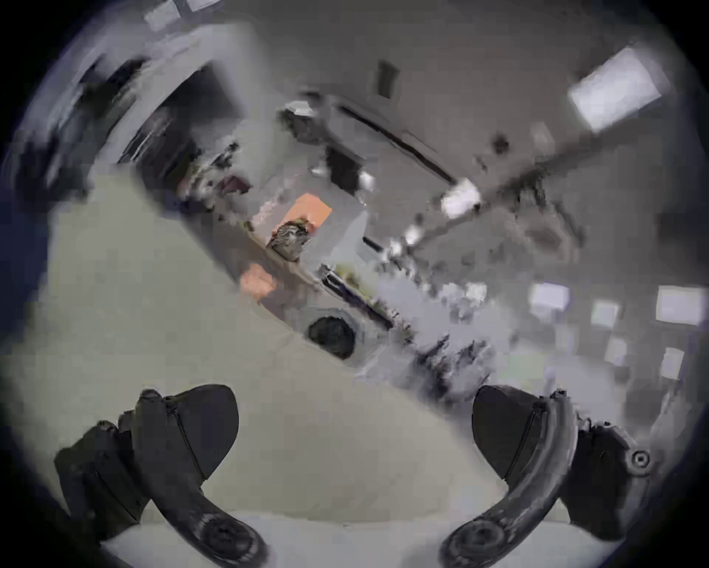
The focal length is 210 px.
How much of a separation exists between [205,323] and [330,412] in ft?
1.37

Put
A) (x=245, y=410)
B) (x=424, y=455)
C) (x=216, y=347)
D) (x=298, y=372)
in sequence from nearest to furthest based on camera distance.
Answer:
(x=245, y=410) → (x=424, y=455) → (x=216, y=347) → (x=298, y=372)

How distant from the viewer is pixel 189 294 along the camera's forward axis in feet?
1.92

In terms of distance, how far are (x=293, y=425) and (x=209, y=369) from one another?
0.693 ft

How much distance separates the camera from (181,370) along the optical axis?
0.30m

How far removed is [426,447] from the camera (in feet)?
1.26

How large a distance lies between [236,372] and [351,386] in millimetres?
327

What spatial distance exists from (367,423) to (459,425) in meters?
0.36

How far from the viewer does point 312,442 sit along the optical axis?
308 millimetres

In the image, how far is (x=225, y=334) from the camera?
0.51 metres

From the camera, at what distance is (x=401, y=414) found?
1.671ft

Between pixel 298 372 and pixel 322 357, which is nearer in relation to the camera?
pixel 298 372

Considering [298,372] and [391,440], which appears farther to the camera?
[298,372]

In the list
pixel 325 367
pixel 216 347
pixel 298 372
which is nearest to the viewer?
pixel 216 347

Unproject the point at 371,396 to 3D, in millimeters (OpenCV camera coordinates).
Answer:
(49, 329, 556)

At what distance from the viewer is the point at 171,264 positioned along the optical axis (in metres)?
0.68

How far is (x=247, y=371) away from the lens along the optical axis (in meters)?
0.42

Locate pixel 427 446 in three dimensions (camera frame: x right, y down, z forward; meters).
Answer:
(0.177, 0.393, 0.390)

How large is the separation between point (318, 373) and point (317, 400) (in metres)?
0.13

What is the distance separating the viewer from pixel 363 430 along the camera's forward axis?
0.40m

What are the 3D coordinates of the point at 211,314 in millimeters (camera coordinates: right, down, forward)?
(-451, 97, 560)

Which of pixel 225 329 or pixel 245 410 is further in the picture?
pixel 225 329

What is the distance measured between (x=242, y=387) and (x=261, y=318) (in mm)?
437
